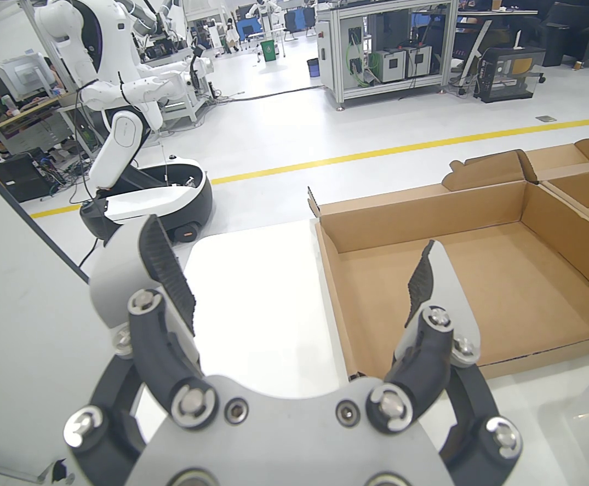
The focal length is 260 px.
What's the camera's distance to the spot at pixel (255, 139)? The spot at pixel (255, 139) sits 250.2 cm from the camera.
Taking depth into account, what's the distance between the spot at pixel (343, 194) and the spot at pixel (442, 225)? Straight-line distance, the spot at pixel (343, 194) to the spot at pixel (442, 225): 134.1 cm.
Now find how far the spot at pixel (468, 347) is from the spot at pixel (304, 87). The spot at pixel (468, 347) lies at a distance from the spot at pixel (304, 87) of about 401.6 cm.
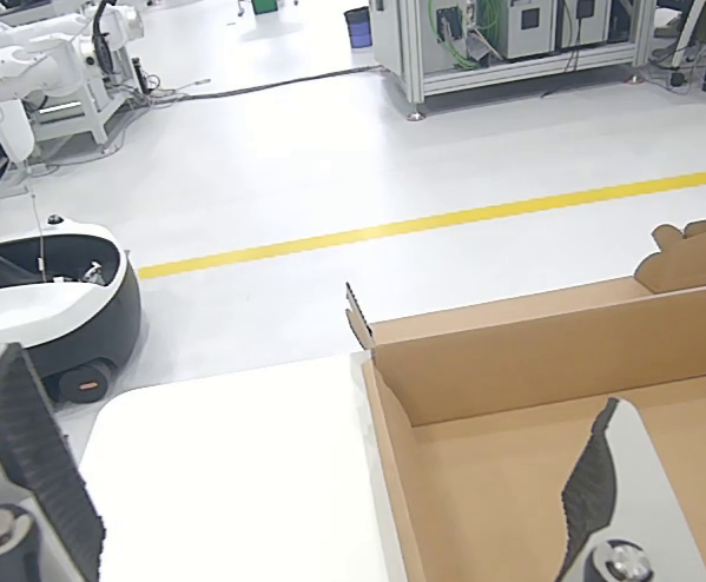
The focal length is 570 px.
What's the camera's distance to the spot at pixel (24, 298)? The spot at pixel (24, 298) sits 138.3 cm from the camera.
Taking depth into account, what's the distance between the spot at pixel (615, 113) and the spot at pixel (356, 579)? Straight-line distance, the spot at pixel (615, 113) to the spot at pixel (356, 579): 283.0 cm.
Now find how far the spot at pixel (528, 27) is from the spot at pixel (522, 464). The spot at pixel (528, 27) lies at a distance from the spot at pixel (522, 464) of about 297.3 cm.
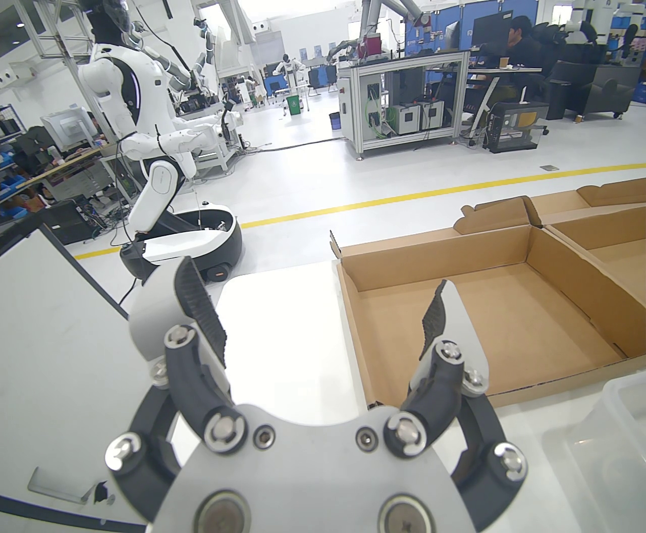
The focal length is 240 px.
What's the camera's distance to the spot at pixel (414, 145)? The spot at pixel (414, 145) sits 282.4 cm from the camera.
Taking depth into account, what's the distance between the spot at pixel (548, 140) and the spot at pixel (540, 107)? Straight-line distance, the spot at pixel (548, 140) to the spot at pixel (540, 107): 42.7 cm.
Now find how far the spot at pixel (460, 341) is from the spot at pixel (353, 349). The spot at pixel (460, 341) lies at a distance from the spot at pixel (353, 349) of about 25.8 cm.
